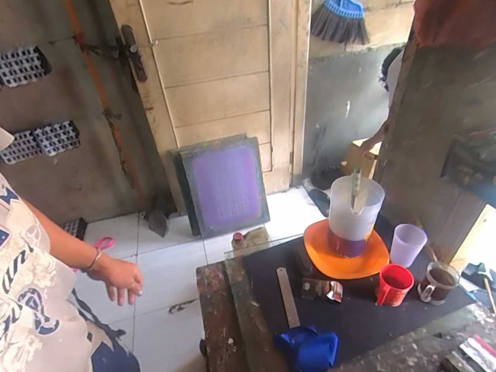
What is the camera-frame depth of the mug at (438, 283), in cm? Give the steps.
Edges: (448, 264), (428, 303)
Physical size across the line of sight ≈ 10.6 cm
Apparent size = √((448 - 428)² + (303 - 264)²) = 44 px
Focal length ≈ 280 px
Depth = focal length · physical size / apparent size = 280 · 10.6 / 44 = 67.5 cm
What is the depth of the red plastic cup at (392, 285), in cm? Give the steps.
Edges: (394, 263), (394, 307)
Physical size across the line of sight ≈ 10.6 cm
Apparent size = 307 - 263 = 44 px
Depth = focal length · physical size / apparent size = 280 · 10.6 / 44 = 67.5 cm
